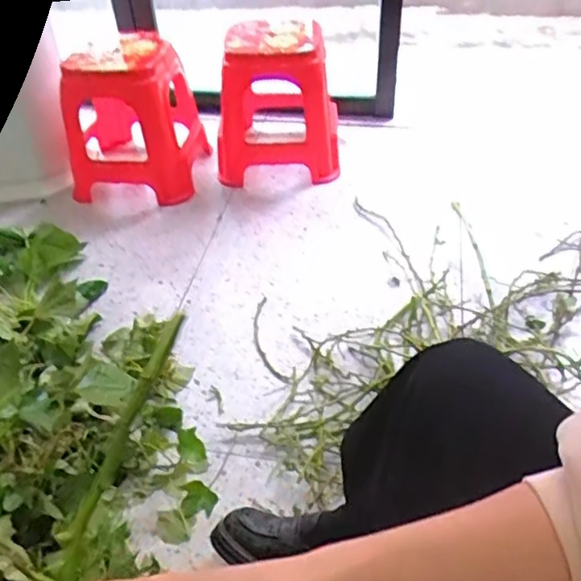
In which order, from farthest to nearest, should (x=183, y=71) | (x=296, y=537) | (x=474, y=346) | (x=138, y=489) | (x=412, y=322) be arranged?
(x=183, y=71)
(x=412, y=322)
(x=138, y=489)
(x=296, y=537)
(x=474, y=346)

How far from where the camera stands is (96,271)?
1.45 m

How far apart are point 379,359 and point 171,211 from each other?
755mm

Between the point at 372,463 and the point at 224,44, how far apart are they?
1.16 m

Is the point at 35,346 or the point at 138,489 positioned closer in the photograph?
the point at 138,489

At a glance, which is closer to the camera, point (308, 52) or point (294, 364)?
point (294, 364)

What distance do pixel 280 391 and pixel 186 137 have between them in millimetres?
958

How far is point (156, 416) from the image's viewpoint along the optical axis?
42.44 inches

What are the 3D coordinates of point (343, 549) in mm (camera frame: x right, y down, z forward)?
(28, 136, 321)

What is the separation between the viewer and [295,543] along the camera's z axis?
0.82m

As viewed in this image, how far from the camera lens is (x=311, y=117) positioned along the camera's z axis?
1576 millimetres

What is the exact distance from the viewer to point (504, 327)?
1210 millimetres

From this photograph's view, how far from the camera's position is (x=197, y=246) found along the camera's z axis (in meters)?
1.50

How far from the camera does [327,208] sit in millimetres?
1556

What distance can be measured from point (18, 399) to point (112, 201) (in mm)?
1083

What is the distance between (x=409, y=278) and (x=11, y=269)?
923 millimetres

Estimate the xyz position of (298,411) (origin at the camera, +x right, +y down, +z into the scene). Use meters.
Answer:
(0.015, 0.216, 1.092)

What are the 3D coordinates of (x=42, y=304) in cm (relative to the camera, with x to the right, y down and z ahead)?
(-36.5, 2.1, 89.8)

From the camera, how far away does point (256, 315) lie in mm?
1293

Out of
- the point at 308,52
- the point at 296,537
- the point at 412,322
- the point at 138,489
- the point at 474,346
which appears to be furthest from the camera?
the point at 308,52

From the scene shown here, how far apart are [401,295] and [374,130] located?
63.5 cm

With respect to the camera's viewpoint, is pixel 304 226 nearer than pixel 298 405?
No

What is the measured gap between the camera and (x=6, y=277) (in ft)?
4.72
